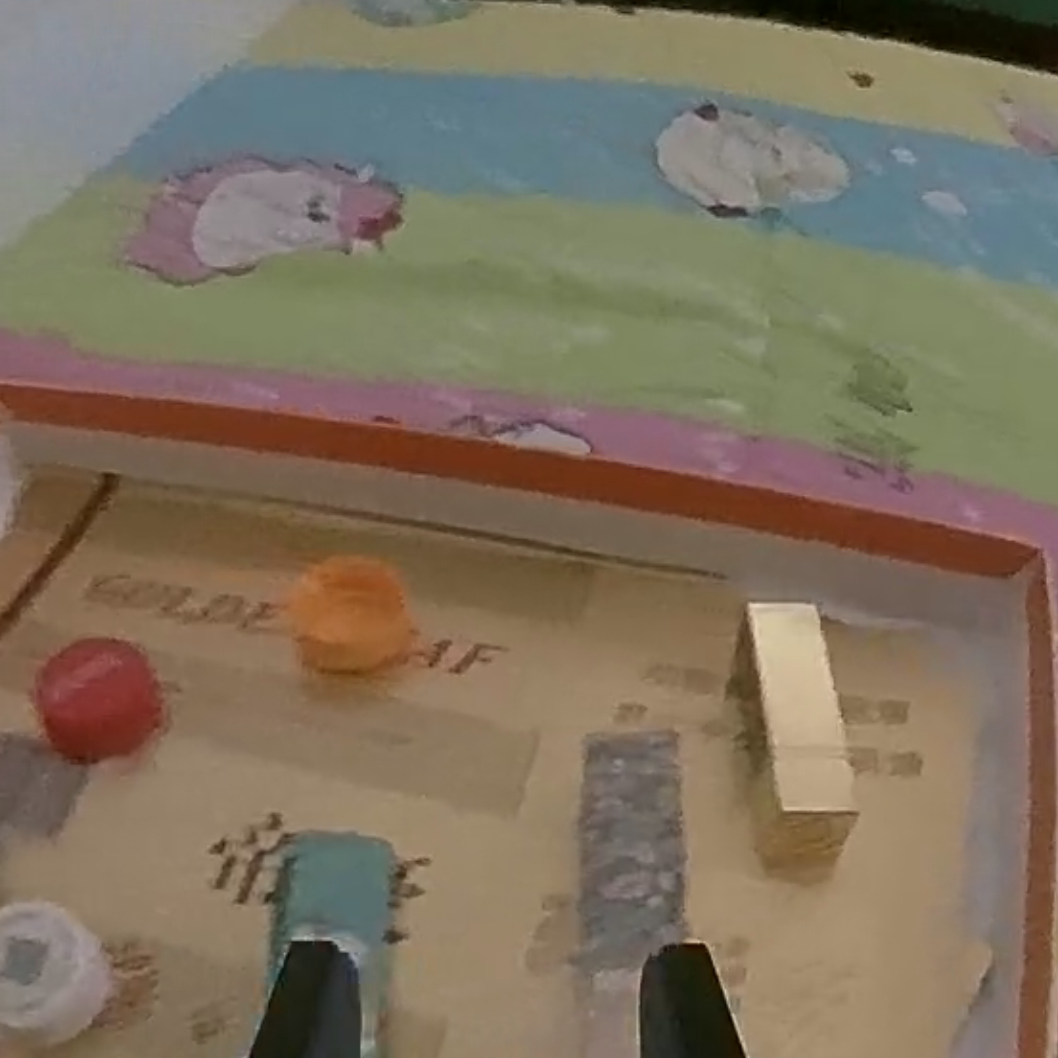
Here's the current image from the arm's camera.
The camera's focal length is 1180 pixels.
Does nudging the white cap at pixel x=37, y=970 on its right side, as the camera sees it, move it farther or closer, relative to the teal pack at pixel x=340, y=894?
Farther.
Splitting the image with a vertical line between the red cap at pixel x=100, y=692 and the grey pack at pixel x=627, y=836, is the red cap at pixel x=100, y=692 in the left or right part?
Left.
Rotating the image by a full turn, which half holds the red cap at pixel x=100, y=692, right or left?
Left.
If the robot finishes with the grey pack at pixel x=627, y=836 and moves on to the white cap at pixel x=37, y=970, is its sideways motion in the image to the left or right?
Left.
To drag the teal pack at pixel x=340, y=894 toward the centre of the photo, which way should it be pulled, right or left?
Right.
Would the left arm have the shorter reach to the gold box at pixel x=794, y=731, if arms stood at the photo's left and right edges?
No.
